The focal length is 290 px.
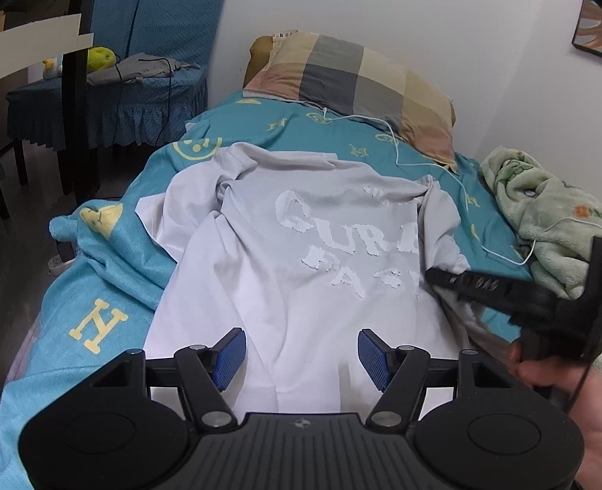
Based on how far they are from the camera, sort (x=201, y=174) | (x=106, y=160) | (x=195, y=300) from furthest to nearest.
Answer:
(x=106, y=160), (x=201, y=174), (x=195, y=300)

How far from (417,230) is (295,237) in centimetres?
15.5

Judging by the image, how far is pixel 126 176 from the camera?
0.927 metres

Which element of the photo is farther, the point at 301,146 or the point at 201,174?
the point at 301,146

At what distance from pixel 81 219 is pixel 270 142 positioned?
358mm

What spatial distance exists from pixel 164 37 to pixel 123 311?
45.95 inches

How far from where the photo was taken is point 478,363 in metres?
0.075

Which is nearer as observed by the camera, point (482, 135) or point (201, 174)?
point (201, 174)

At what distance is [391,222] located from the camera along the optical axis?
1.129 ft

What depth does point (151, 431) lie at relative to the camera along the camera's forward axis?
0.048 m

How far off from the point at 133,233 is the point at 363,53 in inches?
38.09

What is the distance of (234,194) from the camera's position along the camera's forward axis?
0.943 ft

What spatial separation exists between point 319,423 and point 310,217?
28.7 cm

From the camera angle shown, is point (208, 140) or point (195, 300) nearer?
point (195, 300)

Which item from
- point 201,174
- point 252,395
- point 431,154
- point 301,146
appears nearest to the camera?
point 252,395

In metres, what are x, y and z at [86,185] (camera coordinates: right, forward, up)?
(-0.555, 0.593, 0.166)

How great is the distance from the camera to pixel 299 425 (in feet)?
0.186

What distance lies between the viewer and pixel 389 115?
0.824m

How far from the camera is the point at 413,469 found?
41mm

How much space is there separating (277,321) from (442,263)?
20.0cm

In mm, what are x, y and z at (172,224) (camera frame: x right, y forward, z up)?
(-116, 245, 19)

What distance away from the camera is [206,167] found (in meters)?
0.321

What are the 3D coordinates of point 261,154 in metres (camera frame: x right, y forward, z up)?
(-0.053, 0.384, 0.125)
